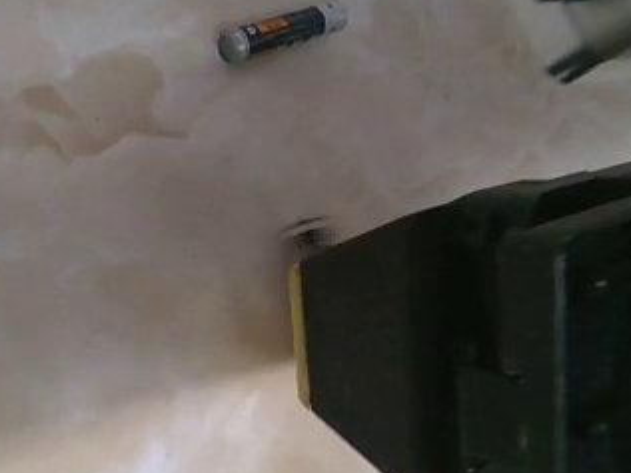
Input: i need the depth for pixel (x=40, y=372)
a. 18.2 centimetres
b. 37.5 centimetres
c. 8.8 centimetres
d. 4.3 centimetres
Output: a
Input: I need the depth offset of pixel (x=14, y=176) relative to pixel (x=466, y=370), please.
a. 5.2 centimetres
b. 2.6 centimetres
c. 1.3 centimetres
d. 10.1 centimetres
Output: a
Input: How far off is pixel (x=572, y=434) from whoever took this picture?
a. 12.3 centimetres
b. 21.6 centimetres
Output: a
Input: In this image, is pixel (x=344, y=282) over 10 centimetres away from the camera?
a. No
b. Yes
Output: b
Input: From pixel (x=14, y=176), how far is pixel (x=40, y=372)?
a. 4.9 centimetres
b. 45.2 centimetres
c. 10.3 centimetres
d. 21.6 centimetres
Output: a
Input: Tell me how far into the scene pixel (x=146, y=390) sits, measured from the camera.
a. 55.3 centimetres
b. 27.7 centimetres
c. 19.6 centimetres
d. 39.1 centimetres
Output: c
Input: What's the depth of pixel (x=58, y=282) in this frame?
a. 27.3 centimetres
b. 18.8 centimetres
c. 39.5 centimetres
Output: b
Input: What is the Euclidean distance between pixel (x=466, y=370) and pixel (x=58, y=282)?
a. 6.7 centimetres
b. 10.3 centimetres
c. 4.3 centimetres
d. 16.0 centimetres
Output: b
